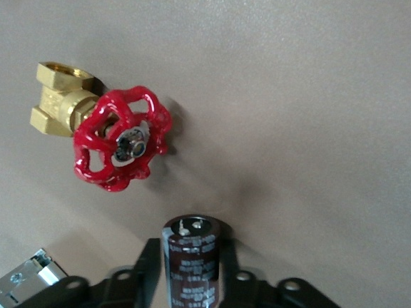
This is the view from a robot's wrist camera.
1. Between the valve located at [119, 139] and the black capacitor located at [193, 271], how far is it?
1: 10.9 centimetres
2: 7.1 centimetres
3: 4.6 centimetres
2
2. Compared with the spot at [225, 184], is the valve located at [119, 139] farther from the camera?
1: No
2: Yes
1
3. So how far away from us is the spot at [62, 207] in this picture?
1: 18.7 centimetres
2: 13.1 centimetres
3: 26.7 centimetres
1
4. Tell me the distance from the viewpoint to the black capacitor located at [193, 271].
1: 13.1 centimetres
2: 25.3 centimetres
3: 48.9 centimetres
1
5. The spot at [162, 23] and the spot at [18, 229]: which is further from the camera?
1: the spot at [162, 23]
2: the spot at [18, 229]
2
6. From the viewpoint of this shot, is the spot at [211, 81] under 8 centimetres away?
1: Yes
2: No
2
